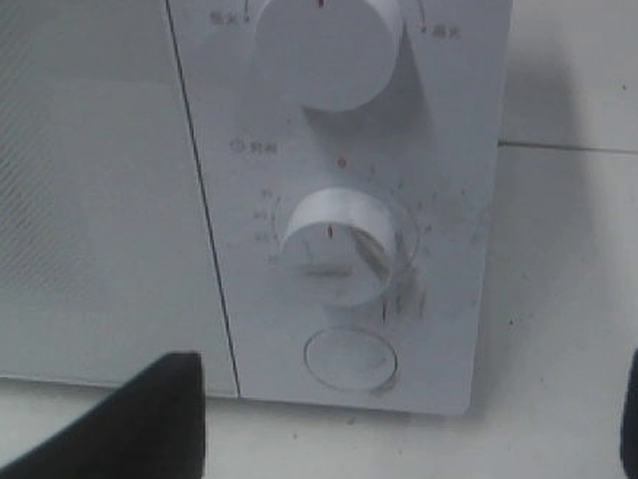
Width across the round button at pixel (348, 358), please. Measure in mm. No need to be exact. 35 mm
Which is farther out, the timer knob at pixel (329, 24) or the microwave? The microwave lies farther out.
